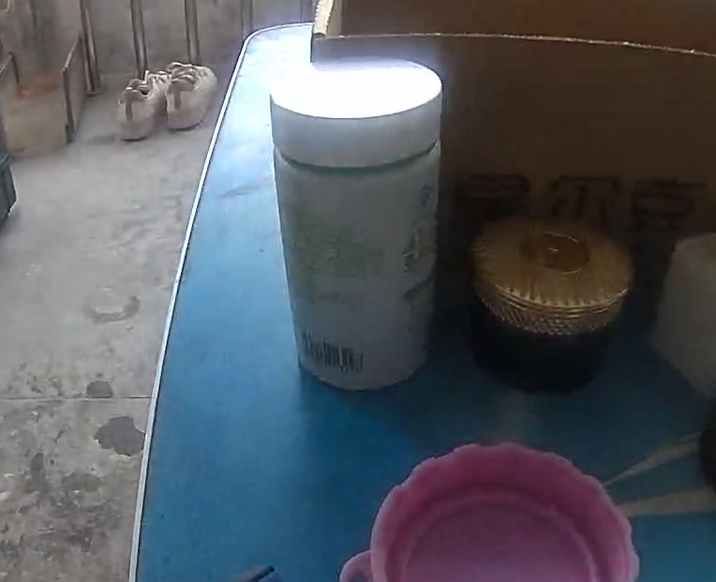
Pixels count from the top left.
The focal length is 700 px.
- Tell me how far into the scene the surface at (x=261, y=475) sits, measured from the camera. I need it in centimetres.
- 23 cm
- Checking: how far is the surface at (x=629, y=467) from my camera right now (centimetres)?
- 23 cm
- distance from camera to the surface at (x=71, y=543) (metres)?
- 0.79 m
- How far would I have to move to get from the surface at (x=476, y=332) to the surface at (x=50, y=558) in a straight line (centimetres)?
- 74 cm
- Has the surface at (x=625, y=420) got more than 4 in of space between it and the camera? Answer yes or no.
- yes
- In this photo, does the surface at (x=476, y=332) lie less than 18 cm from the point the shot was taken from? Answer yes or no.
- no
